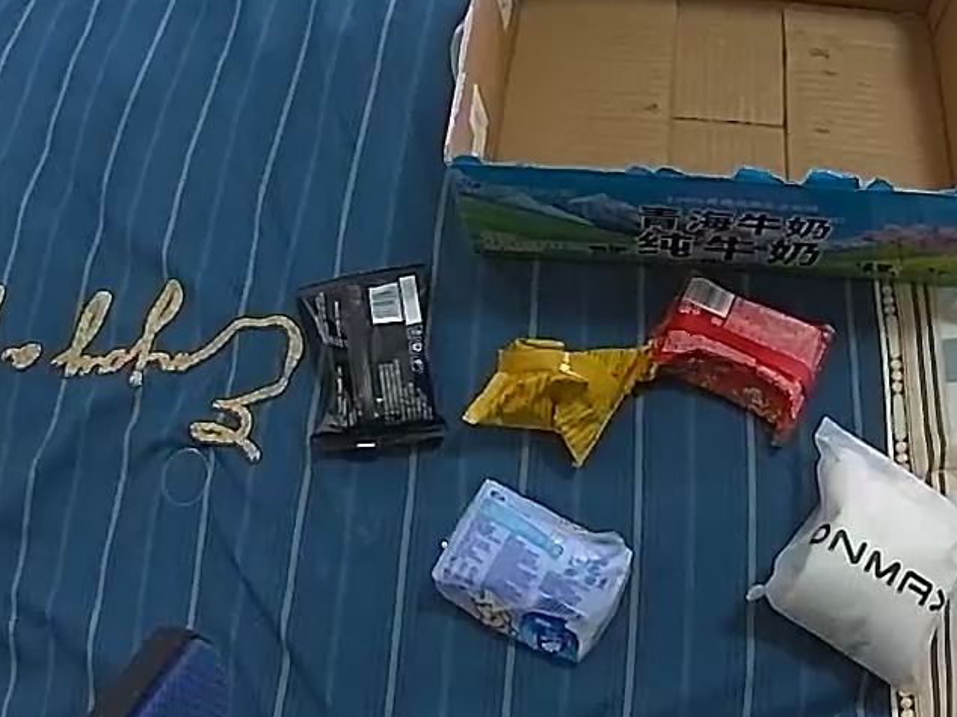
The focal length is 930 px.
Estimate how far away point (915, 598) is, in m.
0.453
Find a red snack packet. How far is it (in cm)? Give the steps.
Pixel: (714, 340)
Endpoints: (657, 327), (811, 387)
Size in the image = sqrt((811 - 657)^2 + (387 - 327)^2) = 165 px
Physical size: about 9.6 cm
Depth = focal length * physical size / size in the image = 930 * 9.6 / 165 = 54.1 cm
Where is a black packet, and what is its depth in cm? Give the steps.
Pixel: (370, 320)
Endpoints: (318, 365), (428, 354)
Size in the image = sqrt((428 - 318)^2 + (365 - 354)^2) = 111 px
Physical size: about 6.7 cm
Depth = focal length * physical size / size in the image = 930 * 6.7 / 111 = 56.1 cm
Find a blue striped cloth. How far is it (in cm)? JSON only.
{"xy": [210, 123], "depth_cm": 61.8}
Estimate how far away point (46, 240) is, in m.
0.574
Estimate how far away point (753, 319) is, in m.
0.544
